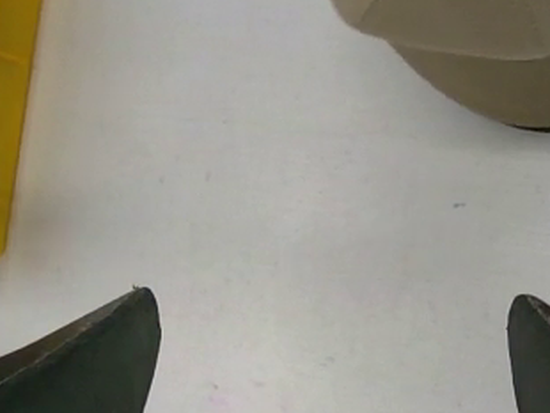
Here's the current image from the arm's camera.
Along the viewing direction, how far away is the surface at column 180, row 48? Answer: Approximately 0.555 m.
Along the viewing direction, how far away is the surface at column 487, row 162? Answer: Approximately 0.403 m.
Along the viewing direction, how far away is the surface at column 378, row 300? Answer: Approximately 0.433 m.
Along the viewing direction, how far away is the surface at column 9, row 256? Answer: Approximately 0.645 m.
Along the viewing direction, how far away is the surface at column 133, row 114? Answer: Approximately 0.575 m.
